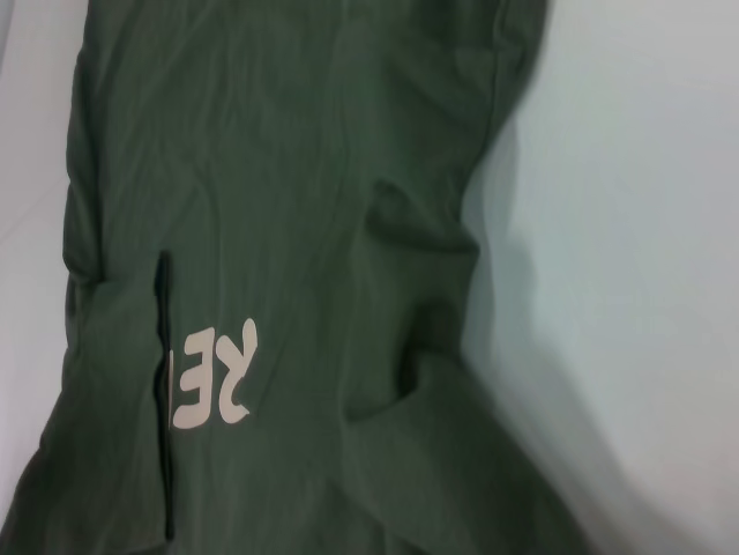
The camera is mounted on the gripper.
How far back from the lens is point 603,115? Report lengths in centimetres.
23.4 centimeters

depth check: point 35,137 vs point 412,199, which is farther
Point 35,137

Measure how far point 493,214 and point 446,525 are from each other. Report lengths in centimetres.
11.0 centimeters

What's the depth to point 446,525? Report lengths in centimetres.
22.9 centimeters

How far is point 603,115 to point 35,137? Report lengths in centimetres.
73.1 centimeters

Give the depth of point 537,140 relative to the camera. Report lengths in centimetres.
25.2 centimeters

